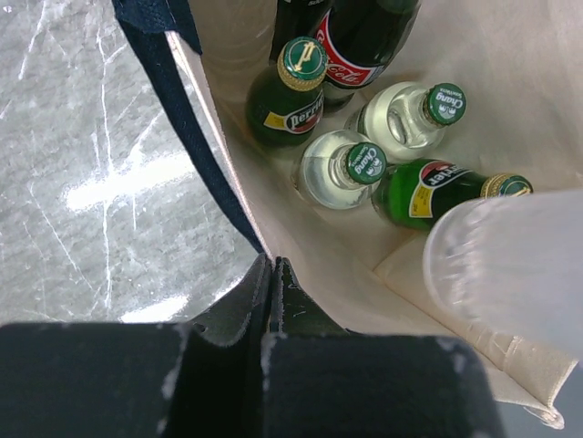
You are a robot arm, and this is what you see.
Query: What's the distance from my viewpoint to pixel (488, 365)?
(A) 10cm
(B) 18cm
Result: (B)
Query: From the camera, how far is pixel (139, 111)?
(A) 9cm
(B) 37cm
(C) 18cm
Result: (B)
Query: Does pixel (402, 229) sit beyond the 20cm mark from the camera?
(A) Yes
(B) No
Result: (A)
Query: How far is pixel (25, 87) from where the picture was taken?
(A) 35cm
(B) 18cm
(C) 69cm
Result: (A)
